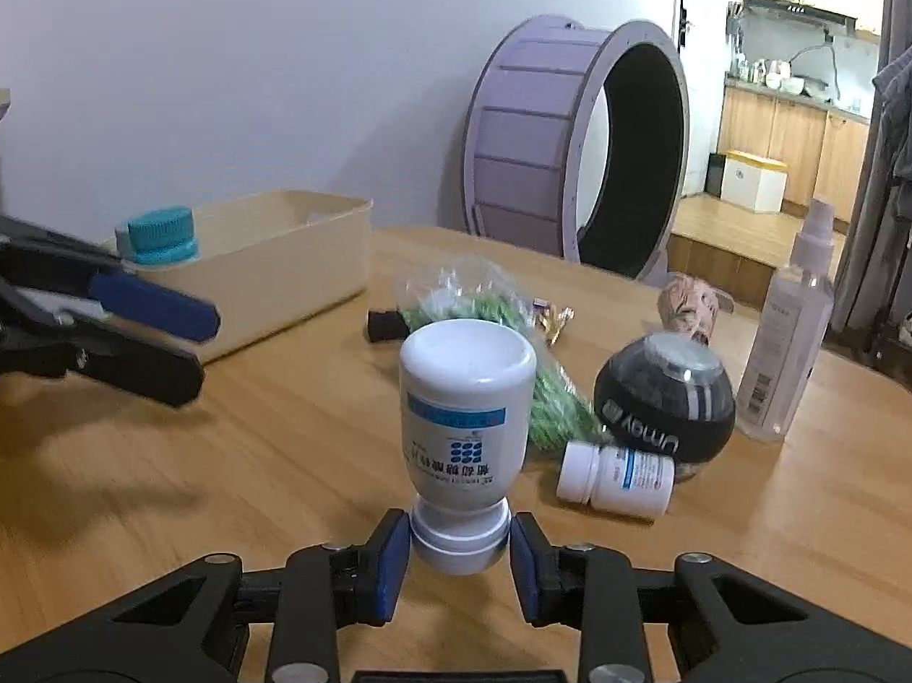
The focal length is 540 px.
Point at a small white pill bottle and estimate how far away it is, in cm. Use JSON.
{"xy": [467, 372], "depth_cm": 10.2}
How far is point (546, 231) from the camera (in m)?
1.125
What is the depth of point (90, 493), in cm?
21.5
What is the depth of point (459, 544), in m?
0.128
